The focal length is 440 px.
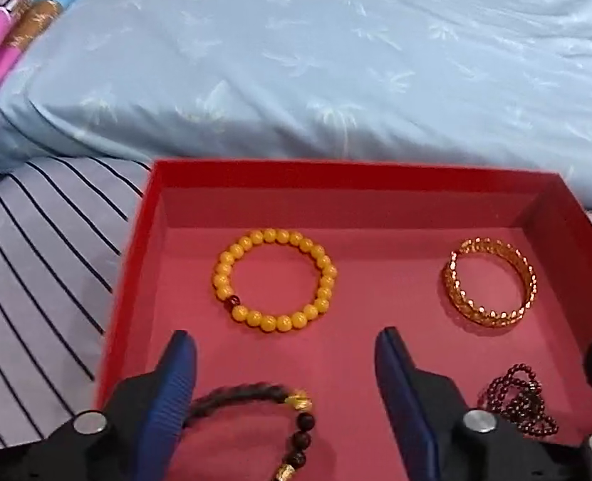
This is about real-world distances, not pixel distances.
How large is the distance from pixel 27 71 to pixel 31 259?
184 millimetres

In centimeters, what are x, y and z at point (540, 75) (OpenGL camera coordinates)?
(25.3, 16.7, -37.8)

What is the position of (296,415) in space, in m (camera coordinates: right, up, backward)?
(0.000, -0.075, -0.179)

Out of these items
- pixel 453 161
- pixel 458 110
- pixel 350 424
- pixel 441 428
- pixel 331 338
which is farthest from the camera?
pixel 458 110

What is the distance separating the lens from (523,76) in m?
0.367

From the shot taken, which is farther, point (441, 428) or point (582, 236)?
point (582, 236)

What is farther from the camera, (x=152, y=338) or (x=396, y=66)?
(x=396, y=66)

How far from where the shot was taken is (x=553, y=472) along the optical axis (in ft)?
0.213

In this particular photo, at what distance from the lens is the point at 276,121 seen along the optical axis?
276 mm

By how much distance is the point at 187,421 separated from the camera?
0.559ft

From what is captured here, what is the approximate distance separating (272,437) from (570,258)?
0.633ft

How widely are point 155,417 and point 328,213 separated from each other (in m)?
0.175

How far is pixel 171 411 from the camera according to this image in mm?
94

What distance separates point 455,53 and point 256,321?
329 millimetres

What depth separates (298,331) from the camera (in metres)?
0.207

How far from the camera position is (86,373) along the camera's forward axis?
7.13 inches

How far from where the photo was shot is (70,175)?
273mm

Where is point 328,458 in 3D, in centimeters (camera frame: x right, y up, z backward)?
(1.4, -9.1, -16.6)

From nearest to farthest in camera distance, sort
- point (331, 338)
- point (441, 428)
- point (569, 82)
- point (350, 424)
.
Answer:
1. point (441, 428)
2. point (350, 424)
3. point (331, 338)
4. point (569, 82)

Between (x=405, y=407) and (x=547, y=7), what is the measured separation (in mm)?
828

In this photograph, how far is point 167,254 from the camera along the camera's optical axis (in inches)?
9.10

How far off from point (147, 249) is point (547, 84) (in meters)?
0.394

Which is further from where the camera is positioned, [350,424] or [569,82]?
[569,82]
